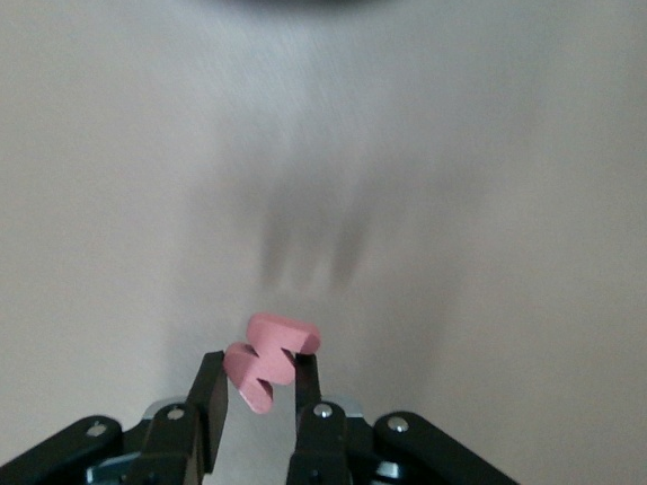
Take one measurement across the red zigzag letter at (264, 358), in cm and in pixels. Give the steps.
Physical size ≈ 3.1 cm
Edge pixels: (239, 391), (295, 320)
Size in the image = √((295 − 239)² + (391 − 320)²) = 90 px
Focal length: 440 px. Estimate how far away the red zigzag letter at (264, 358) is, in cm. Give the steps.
Depth = focal length × physical size / size in the image = 440 × 3.1 / 90 = 15.2 cm
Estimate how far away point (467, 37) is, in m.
0.184
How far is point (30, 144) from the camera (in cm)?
19.9
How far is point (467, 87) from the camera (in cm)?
18.7
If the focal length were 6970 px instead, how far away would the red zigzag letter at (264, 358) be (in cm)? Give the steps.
Depth = focal length × physical size / size in the image = 6970 × 3.1 / 90 = 240.1 cm
